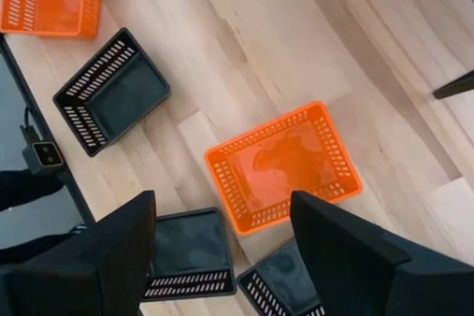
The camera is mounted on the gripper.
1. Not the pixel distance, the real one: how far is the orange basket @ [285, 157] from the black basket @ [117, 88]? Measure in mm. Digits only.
278
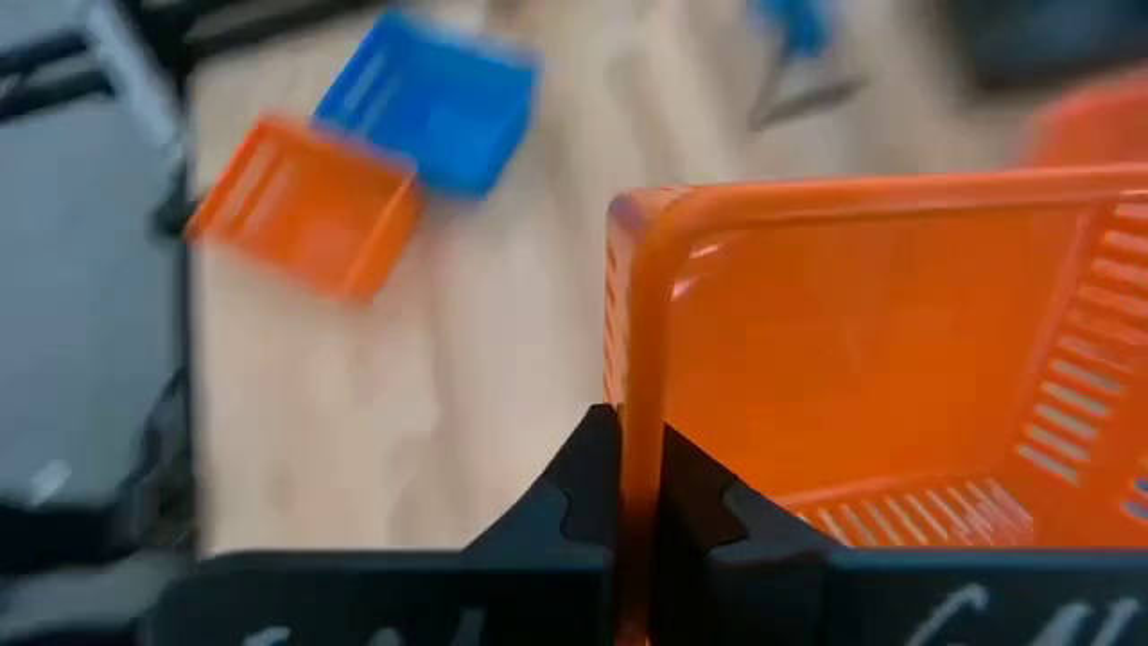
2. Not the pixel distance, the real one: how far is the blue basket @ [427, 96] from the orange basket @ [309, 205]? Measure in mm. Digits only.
143
